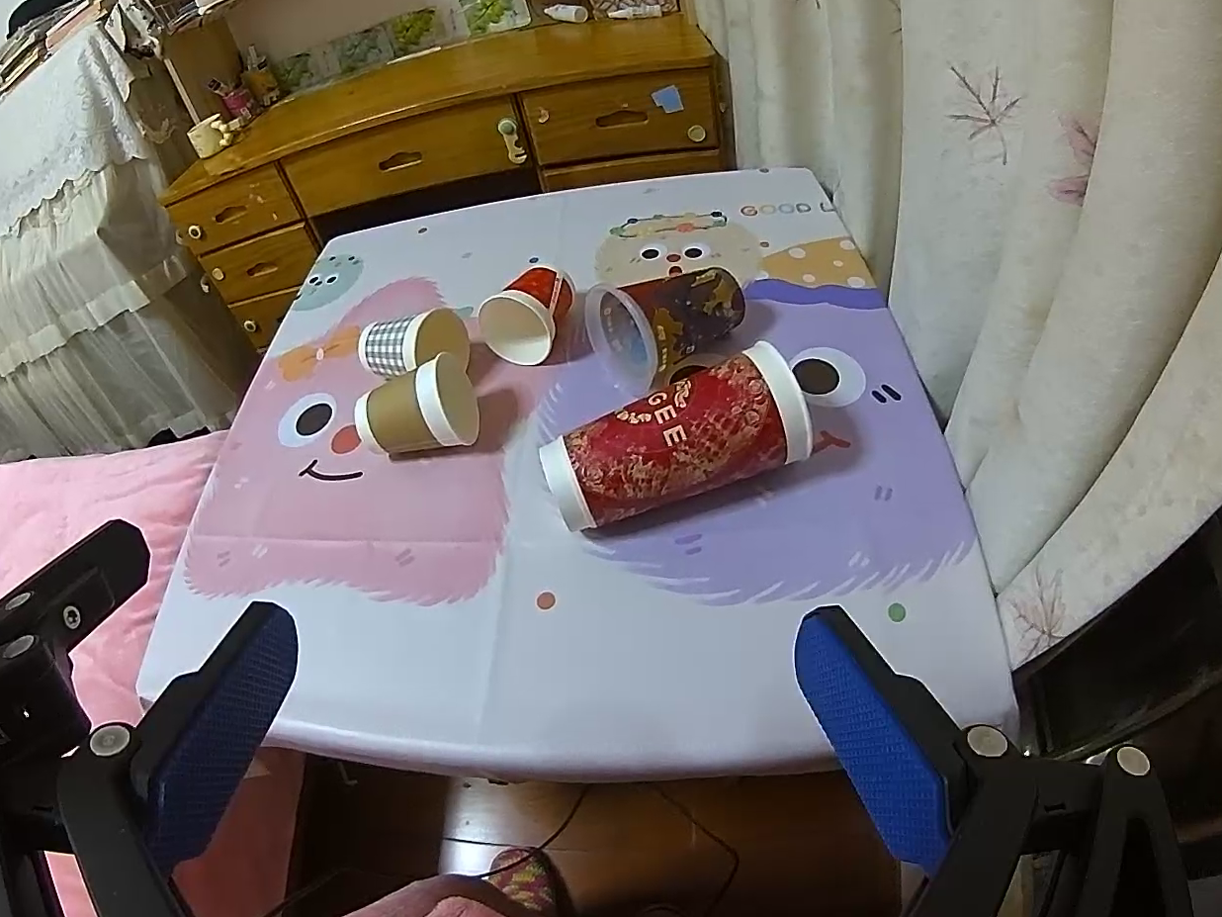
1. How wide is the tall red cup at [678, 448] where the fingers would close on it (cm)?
Something like 7.4 cm.
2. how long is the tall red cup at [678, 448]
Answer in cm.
around 17.5 cm
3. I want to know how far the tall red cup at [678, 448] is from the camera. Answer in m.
That's 0.370 m.
